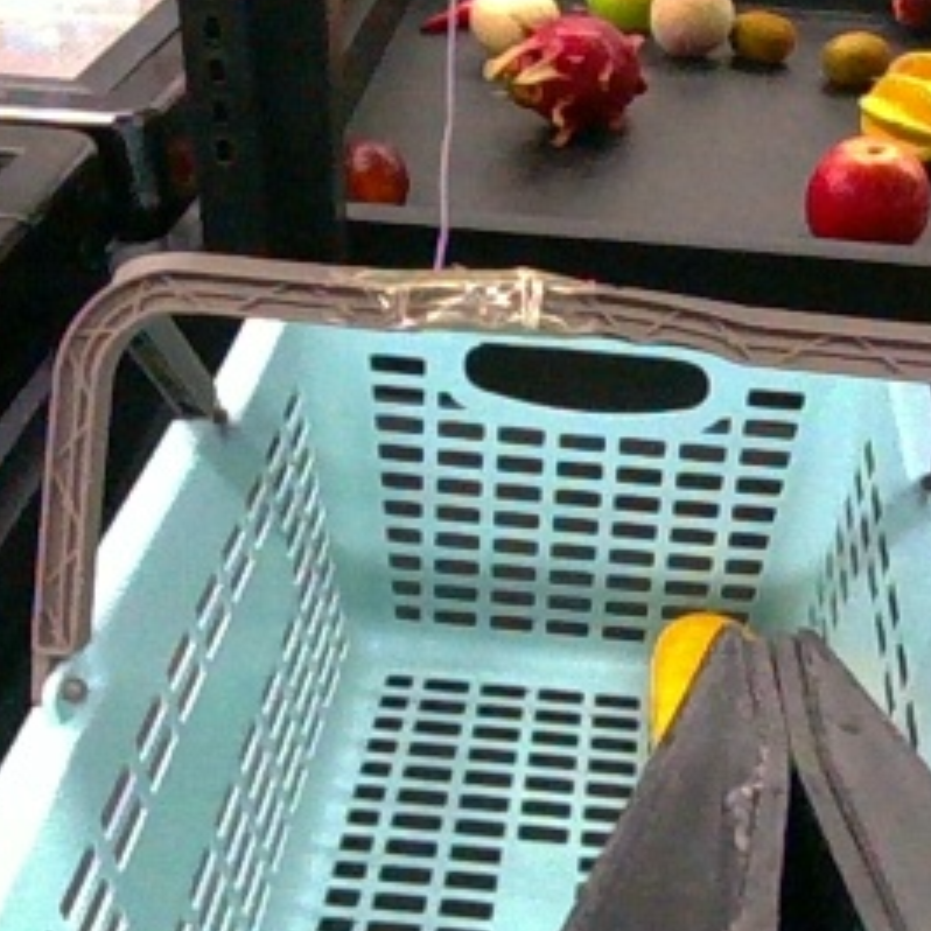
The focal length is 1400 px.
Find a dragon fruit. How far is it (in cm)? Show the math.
Position in the image: (575, 75)
Endpoints: (535, 28), (622, 120)
Size in pixels = √((622 − 535)² + (120 − 28)²) = 127 px
Physical size ≈ 10.9 cm
Distance from the camera = focal length × physical size / size in pixels = 1400 × 10.9 / 127 = 120.2 cm
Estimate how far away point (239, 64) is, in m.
0.807
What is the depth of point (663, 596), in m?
0.686
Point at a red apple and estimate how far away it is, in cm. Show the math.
Position in the image: (873, 183)
Endpoints: (810, 184), (929, 194)
Size in pixels = √((929 − 810)² + (194 − 184)²) = 119 px
Physical size ≈ 9.1 cm
Distance from the camera = focal length × physical size / size in pixels = 1400 × 9.1 / 119 = 107.1 cm
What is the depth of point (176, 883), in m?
0.463
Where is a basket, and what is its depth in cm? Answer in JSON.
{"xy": [306, 803], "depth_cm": 60.9}
